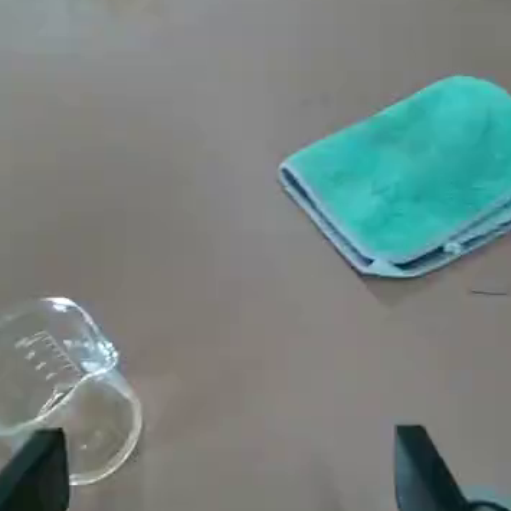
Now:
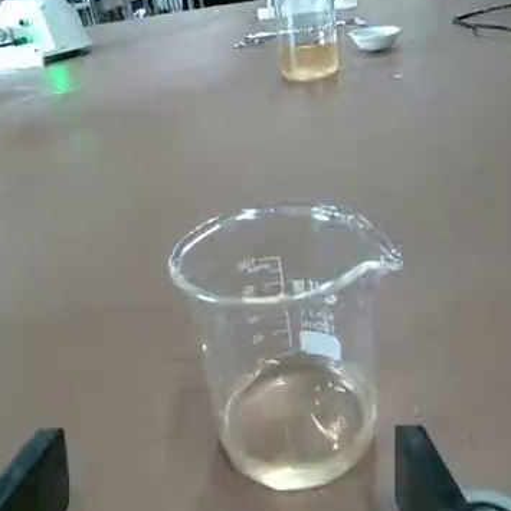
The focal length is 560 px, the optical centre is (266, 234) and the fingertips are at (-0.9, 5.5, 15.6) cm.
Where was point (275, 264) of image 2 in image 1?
[45, 335]
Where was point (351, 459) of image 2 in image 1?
[128, 450]
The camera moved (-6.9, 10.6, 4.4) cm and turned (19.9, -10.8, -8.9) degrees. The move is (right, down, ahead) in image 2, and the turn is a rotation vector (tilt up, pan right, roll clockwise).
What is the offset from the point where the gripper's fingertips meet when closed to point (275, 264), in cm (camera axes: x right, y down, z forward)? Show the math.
Match in image 1: (45, 335)
Lens distortion: small
Without the rotation = (45, 335) rotated by (-19.9, 10.8, 8.9) degrees = (113, 513)
Shift in y = 513 - 264 = 249 px
Pixels from centre = 513 - 234 = 279 px
Depth = (focal length × move down - pixels from centre × move ahead) / shift = (560 × 10.6 - 279 × 4.4) / 249 = (5936 - 1227.6) / 249 = 4708.4 / 249 = 18.9 cm
Right of the camera = (x - centre x) × depth / focal length = (275 - 266) × 18.9 / 560 = 0.3 cm
Down from the camera = (y - centre y) × depth / focal length = (264 - 234) × 18.9 / 560 = 1.0 cm
Offset = (right, down, depth) - fingertips = (0.3, 1.0, 18.9) - (-0.9, 5.5, 15.6) = (1.2, -4.5, 3.3) cm
If I closed now, would that point be between the fingertips? no
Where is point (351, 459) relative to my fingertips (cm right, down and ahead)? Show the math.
Match in image 1: (128, 450)
Lens distortion: small
Without the rotation = (128, 450) rotated by (-19.9, 10.8, 8.9) degrees = (165, 682)
Shift in y = 682 - 459 = 223 px
Pixels from centre = 682 - 234 = 448 px
Depth = (focal length × move down - pixels from centre × move ahead) / shift = (560 × 10.6 - 448 × 4.4) / 223 = (5936 - 1971.2) / 223 = 3964.8 / 223 = 17.8 cm
Right of the camera = (x - centre x) × depth / focal length = (351 - 266) × 17.8 / 560 = 2.7 cm
Down from the camera = (y - centre y) × depth / focal length = (459 - 234) × 17.8 / 560 = 7.2 cm
Offset = (right, down, depth) - fingertips = (2.7, 7.2, 17.8) - (-0.9, 5.5, 15.6) = (3.6, 1.7, 2.2) cm
If I closed now, would that point be between the fingertips? no
